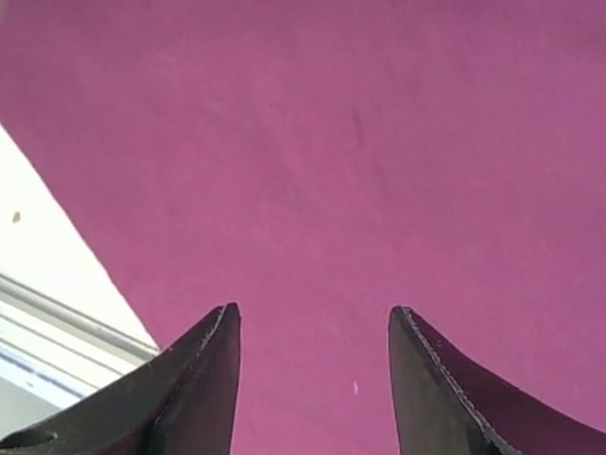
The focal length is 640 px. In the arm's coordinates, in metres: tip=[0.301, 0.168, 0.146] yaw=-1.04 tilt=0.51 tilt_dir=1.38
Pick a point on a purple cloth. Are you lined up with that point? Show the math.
Purple cloth: at (490, 87)
Where the gripper would land: (448, 126)
Offset right in the image ≈ 0.015 m
Offset up in the image ≈ 0.017 m
Image right, in the arm's axes = (cos(yaw), sin(yaw)) = (cos(-1.04), sin(-1.04)) = (0.506, -0.862)
Image up, in the arm's axes = (-sin(yaw), cos(yaw)) = (0.862, 0.506)
Move = offset right × image right + offset up × image up = 0.015 × (0.506, -0.862) + 0.017 × (0.862, 0.506) = (0.022, -0.004) m
Goal = tip + move = (0.301, 0.168) + (0.022, -0.004) = (0.323, 0.164) m
Distance to move = √(0.022² + (-0.004)²) = 0.022 m
Lined up (within 0.02 m)? 0.022 ≥ 0.02, so no
